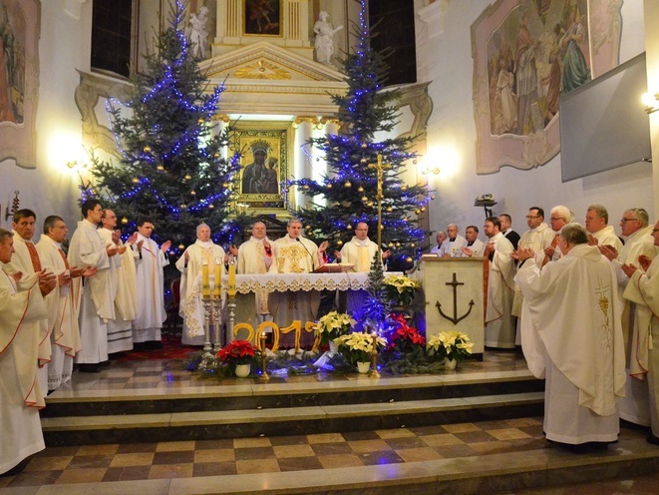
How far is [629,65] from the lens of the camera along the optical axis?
23.3ft

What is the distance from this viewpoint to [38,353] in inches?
176

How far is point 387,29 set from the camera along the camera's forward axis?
15.0m

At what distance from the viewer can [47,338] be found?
4584 millimetres

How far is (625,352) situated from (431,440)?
6.34 ft

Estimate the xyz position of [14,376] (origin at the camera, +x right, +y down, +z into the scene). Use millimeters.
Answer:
(-2260, 927, 4143)

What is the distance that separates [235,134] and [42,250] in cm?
838

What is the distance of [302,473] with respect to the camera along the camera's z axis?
4006 mm

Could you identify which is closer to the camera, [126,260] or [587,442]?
[587,442]

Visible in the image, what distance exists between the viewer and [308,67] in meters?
13.9

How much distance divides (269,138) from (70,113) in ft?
14.5

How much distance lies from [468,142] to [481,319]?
6448mm

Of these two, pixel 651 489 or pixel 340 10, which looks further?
pixel 340 10

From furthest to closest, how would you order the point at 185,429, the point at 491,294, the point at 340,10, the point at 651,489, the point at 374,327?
the point at 340,10 > the point at 491,294 > the point at 374,327 > the point at 185,429 > the point at 651,489

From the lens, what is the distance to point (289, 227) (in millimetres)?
8758

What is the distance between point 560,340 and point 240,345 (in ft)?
10.2

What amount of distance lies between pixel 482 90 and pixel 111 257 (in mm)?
8407

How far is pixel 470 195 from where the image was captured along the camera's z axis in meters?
12.3

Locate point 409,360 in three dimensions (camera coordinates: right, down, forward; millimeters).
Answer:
(902, 1279, 6474)

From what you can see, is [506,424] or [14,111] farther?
[14,111]

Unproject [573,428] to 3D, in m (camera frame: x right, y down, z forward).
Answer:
(1.89, 1.40, 4.43)

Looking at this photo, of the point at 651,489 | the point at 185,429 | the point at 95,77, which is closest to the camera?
the point at 651,489

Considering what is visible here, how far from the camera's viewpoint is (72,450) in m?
4.67
